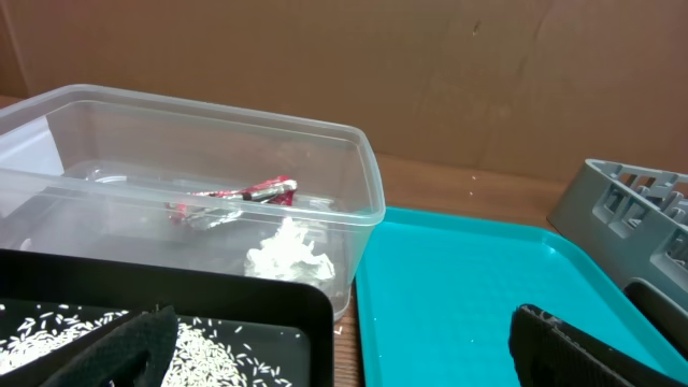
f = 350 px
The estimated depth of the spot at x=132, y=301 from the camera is 0.264 m.
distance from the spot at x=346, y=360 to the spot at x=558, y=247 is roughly 0.341 m
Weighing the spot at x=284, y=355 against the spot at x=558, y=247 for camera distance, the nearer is the spot at x=284, y=355.
